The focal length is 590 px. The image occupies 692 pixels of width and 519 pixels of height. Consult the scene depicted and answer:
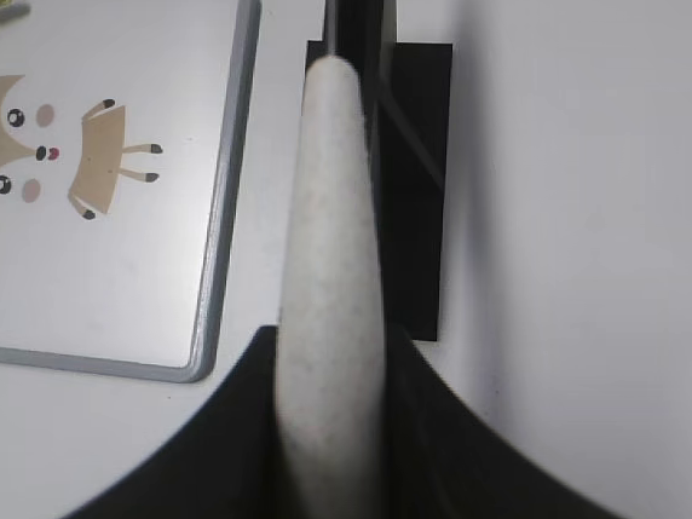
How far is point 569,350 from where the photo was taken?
287 mm

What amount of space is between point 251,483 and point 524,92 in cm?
28.0

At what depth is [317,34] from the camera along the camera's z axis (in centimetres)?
32.0

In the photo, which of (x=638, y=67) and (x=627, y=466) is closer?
(x=627, y=466)

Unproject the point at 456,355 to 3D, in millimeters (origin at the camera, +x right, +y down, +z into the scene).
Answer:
(54, 47, 292)

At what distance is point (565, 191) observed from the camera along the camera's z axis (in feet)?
0.975

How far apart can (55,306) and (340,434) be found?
26.6 cm

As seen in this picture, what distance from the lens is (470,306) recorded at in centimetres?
29.4

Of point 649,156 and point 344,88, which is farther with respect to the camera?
point 649,156

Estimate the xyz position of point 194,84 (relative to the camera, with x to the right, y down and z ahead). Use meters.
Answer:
(-0.082, -0.095, 0.318)

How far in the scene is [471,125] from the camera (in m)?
0.306

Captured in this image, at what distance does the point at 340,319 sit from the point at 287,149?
0.230 meters

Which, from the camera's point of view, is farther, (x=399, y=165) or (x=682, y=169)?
(x=682, y=169)

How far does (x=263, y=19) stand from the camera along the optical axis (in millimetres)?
325

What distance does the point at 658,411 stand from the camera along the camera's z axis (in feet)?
0.918

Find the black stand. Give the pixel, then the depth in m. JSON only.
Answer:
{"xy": [414, 162], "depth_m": 0.260}

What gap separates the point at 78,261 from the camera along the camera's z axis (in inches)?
12.22

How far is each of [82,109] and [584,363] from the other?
290 millimetres
